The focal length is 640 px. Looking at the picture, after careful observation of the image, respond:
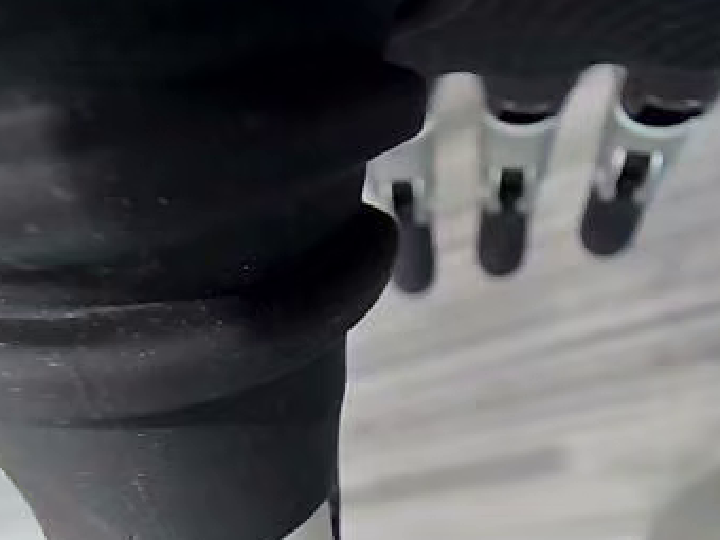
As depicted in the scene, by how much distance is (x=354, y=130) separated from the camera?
0.07 meters

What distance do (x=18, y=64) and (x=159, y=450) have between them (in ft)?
0.12

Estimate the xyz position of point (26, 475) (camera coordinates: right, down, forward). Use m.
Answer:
(-0.035, 0.022, 0.072)

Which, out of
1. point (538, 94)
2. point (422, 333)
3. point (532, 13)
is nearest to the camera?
point (532, 13)

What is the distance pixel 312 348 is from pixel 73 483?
29 mm

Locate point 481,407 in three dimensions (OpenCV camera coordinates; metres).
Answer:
(0.113, 0.128, 0.577)

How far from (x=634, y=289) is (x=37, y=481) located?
52.3 centimetres

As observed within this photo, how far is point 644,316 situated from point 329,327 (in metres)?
0.50

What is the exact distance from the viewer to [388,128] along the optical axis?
0.07 m

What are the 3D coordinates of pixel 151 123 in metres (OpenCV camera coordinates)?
(-0.016, -0.011, 0.056)

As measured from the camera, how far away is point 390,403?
0.63 meters

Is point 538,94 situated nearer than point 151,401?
No

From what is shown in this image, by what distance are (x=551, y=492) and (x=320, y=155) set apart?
20.83 inches

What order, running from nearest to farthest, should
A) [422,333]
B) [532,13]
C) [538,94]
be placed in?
[532,13] < [538,94] < [422,333]

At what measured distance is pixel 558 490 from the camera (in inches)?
20.52

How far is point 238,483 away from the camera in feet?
0.24

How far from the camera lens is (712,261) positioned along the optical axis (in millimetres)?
491

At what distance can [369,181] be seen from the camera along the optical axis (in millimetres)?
152

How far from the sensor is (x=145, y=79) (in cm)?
5.5

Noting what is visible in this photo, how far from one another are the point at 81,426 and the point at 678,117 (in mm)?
122

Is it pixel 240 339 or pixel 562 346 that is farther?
pixel 562 346

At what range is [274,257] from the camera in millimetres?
68

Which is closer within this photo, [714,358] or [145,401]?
[145,401]
